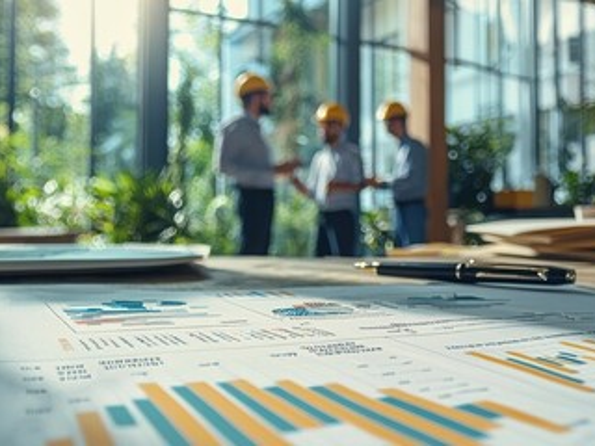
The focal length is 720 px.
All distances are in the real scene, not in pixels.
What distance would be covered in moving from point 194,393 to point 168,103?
4579 mm

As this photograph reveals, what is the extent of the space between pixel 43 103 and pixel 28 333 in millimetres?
6108

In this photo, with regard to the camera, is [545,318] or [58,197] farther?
[58,197]

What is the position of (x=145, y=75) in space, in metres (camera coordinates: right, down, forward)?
(-0.97, -0.94, 4.63)

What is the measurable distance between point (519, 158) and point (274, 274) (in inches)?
300

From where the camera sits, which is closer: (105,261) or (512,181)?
(105,261)

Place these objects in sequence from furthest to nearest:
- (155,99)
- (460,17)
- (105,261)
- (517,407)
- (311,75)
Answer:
1. (460,17)
2. (311,75)
3. (155,99)
4. (105,261)
5. (517,407)

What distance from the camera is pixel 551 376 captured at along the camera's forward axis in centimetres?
25

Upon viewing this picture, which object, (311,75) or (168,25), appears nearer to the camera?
(168,25)

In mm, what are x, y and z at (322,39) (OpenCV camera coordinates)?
(199, -1449, 5696)

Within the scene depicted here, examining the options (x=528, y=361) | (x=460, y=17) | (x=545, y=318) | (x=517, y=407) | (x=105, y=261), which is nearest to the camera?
(x=517, y=407)

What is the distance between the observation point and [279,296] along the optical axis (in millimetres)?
524

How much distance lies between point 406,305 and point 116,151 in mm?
4818

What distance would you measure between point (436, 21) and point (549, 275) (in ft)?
15.1

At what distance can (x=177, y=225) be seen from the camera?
4367 millimetres

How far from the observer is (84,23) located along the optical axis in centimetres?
495

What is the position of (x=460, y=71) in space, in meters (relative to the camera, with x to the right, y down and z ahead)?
(1.68, -1.56, 7.39)

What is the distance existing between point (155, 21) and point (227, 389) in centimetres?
470

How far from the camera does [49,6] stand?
5.58 metres

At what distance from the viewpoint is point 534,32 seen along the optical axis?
25.8 feet

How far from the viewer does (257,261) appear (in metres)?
1.04

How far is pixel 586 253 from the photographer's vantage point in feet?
3.31

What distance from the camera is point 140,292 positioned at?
527 millimetres
